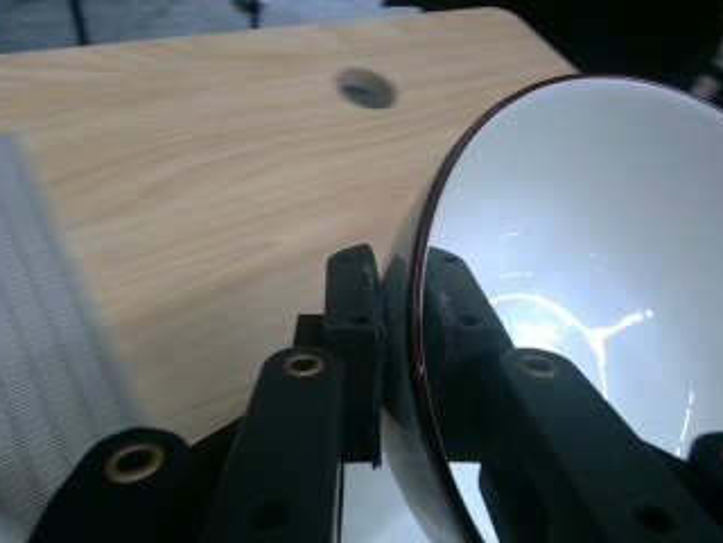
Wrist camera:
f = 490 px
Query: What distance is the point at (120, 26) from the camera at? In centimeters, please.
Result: 128.7 centimeters
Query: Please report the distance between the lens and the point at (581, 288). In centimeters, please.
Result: 17.8 centimeters
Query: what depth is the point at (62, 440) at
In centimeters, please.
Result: 19.4 centimeters
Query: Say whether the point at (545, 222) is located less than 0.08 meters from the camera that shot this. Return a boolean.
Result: false
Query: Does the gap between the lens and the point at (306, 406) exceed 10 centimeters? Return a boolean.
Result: false
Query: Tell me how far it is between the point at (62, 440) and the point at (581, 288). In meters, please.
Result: 0.210 meters
